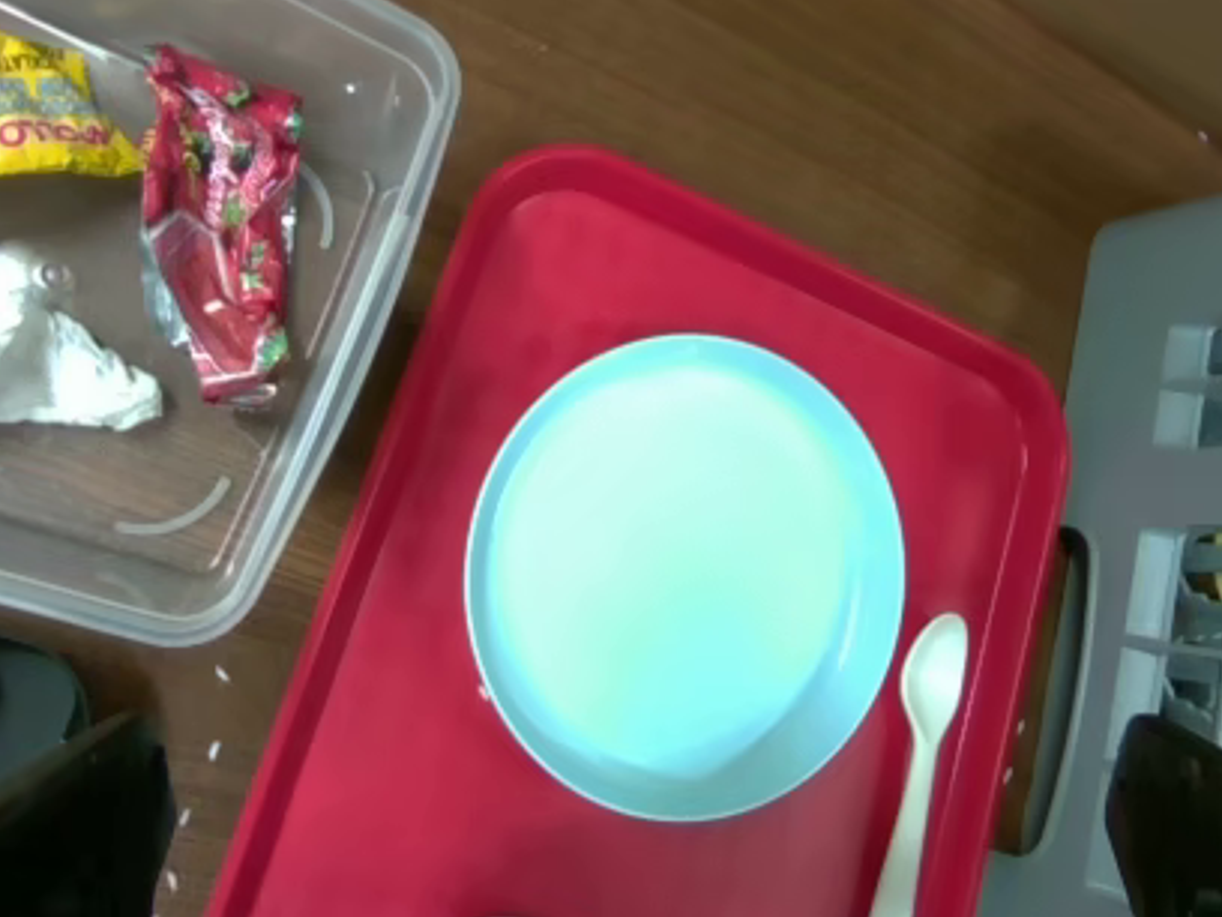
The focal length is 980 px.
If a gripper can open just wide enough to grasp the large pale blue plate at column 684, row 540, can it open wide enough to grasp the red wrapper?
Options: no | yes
yes
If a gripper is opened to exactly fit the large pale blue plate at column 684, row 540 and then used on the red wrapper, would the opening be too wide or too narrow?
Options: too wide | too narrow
too wide
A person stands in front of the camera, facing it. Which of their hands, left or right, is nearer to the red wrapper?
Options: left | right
right
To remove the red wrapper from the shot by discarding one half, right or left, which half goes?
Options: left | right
left
